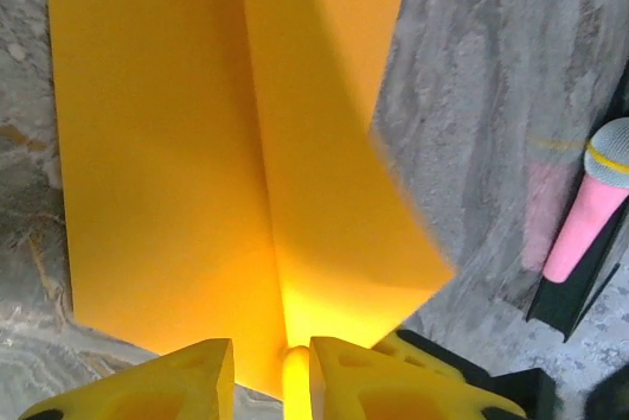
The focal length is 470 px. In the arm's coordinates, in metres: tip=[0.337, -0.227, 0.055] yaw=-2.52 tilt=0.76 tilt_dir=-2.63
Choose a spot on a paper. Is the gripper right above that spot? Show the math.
Paper: pixel (174, 140)
Spot straight below the gripper: (165, 273)
Gap right in the image ≈ 0.007 m
Gap up in the image ≈ 0.034 m
Image right, in the arm's axes = (cos(yaw), sin(yaw)) = (cos(-2.52), sin(-2.52)) = (-0.813, -0.582)
Image up, in the arm's axes = (-sin(yaw), cos(yaw)) = (0.582, -0.813)
Move = gap right · image right + gap up · image up = 0.007 · (-0.813, -0.582) + 0.034 · (0.582, -0.813) = (0.014, -0.032) m
Target = tip + move = (0.337, -0.227) + (0.014, -0.032) = (0.351, -0.259) m
Length of the move = √(0.014² + (-0.032)²) = 0.035 m
Lined up (within 0.02 m)? 0.035 ≥ 0.02, so no
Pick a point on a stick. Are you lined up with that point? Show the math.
Stick: pixel (299, 413)
Spot straight below the gripper: (165, 273)
Gap right in the image ≈ 0.032 m
Gap up in the image ≈ -0.069 m
Image right, in the arm's axes = (cos(yaw), sin(yaw)) = (cos(-2.52), sin(-2.52)) = (-0.813, -0.582)
Image up, in the arm's axes = (-sin(yaw), cos(yaw)) = (0.582, -0.813)
Move = gap right · image right + gap up · image up = 0.032 · (-0.813, -0.582) + (-0.069) · (0.582, -0.813) = (-0.066, 0.037) m
Target = tip + move = (0.337, -0.227) + (-0.066, 0.037) = (0.271, -0.190) m
Length of the move = √((-0.066)² + 0.037²) = 0.076 m
Lined up (within 0.02 m)? 0.076 ≥ 0.02, so no
